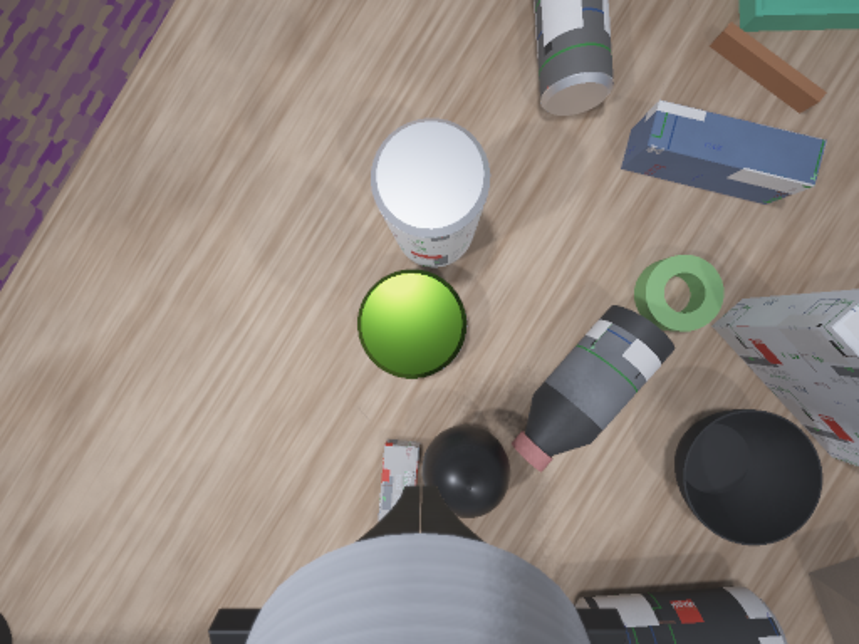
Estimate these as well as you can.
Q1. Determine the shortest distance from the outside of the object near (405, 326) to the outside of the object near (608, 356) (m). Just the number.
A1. 0.067

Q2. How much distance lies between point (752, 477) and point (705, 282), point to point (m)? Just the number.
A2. 0.161

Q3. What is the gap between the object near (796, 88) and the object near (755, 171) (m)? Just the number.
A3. 0.046

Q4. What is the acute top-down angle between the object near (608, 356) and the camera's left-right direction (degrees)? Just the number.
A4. 49

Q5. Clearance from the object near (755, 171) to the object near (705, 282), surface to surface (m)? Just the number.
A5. 0.061

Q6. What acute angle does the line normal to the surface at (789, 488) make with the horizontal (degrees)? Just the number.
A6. 23

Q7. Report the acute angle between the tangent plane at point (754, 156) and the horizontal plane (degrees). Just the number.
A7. 0

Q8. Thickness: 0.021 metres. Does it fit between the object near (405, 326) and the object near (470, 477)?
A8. Yes

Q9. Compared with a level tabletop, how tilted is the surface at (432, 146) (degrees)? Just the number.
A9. 0

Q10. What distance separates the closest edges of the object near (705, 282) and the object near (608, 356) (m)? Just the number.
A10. 0.016

